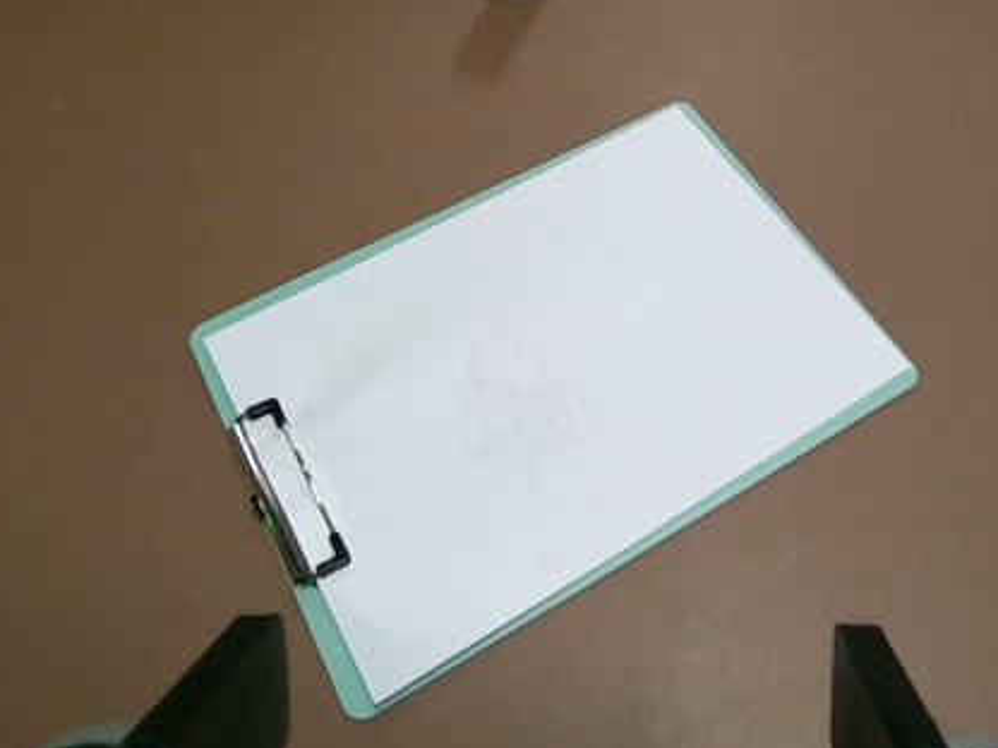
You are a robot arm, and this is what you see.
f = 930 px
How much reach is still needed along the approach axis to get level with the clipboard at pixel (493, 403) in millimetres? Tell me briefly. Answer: It's 294 millimetres.
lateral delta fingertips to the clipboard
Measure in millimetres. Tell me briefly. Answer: 54 millimetres to the left, approximately.
